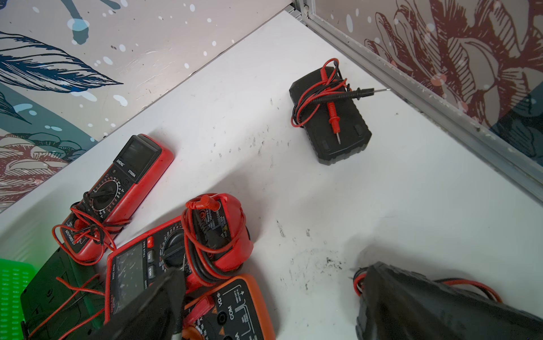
Relative to the red multimeter @ (97, 220), is the camera's pointing error a rightward one?
A: no
B: yes
Answer: B
An instruction says 'move ___ from the red multimeter @ (97, 220) to reach the orange multimeter @ (227, 314)' in the camera's view. Which word would make it wrong, left or right?
A: right
B: left
Answer: B
If y counts upward from the bottom of the image, does min(y of the red multimeter @ (97, 220), y of the orange multimeter @ (227, 314)) equal the y of the red multimeter @ (97, 220)?
A: no
B: yes
Answer: A
